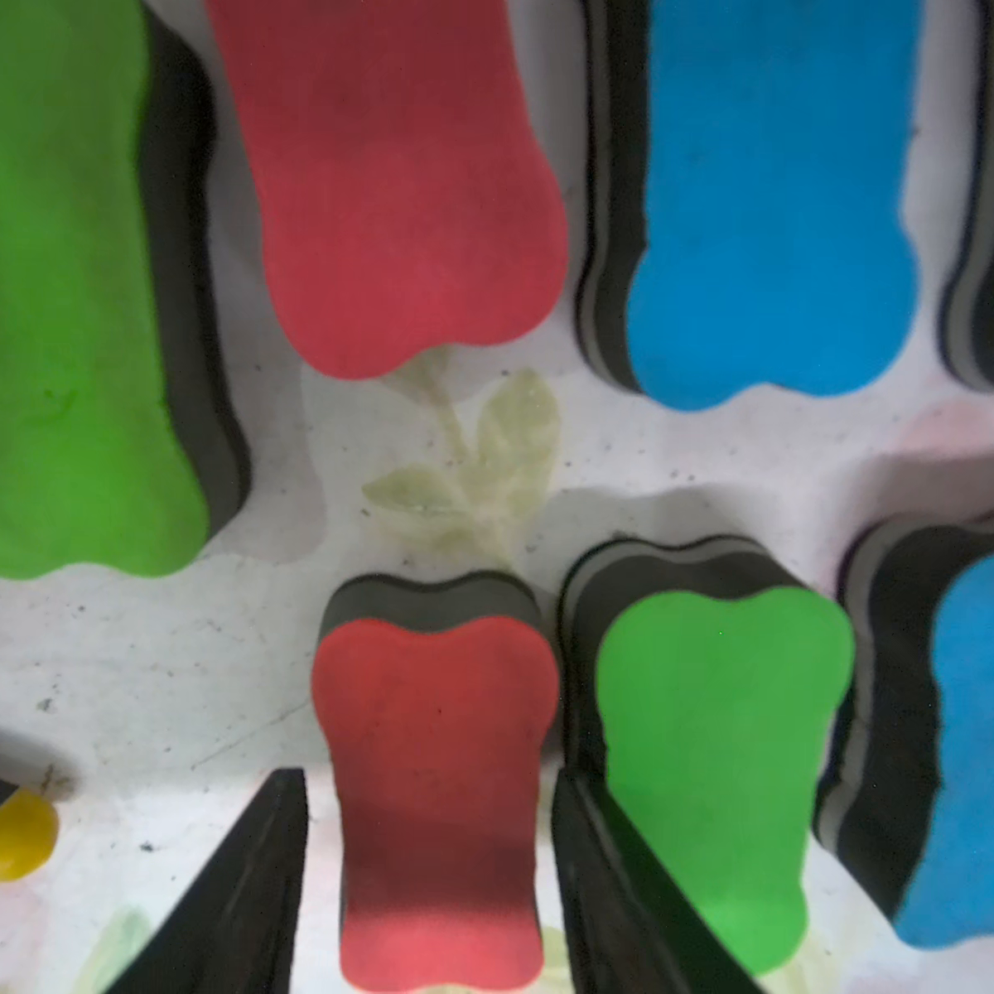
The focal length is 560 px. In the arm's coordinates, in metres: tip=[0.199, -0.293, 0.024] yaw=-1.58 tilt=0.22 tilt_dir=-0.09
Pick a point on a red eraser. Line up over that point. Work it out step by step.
Red eraser: at (434, 688)
Where the gripper would land: (430, 799)
Gap right in the picture: about 0.000 m
Gap up in the picture: about 0.023 m
Picture right, in the arm's axes = (cos(yaw), sin(yaw)) = (cos(-1.58), sin(-1.58)) = (-0.009, -1.000)
Picture up, in the arm's axes = (-sin(yaw), cos(yaw)) = (1.000, -0.009)
Move = gap right * picture right + gap up * picture up = 0.000 * (-0.009, -1.000) + 0.023 * (1.000, -0.009) = (0.023, 0.000) m
Target = tip + move = (0.199, -0.293) + (0.023, 0.000) = (0.222, -0.293) m
Length of the move = sqrt(0.023^2 + 0.000^2) = 0.023 m
Already lined up (within 0.02 m)? 0.023 >= 0.02, so no
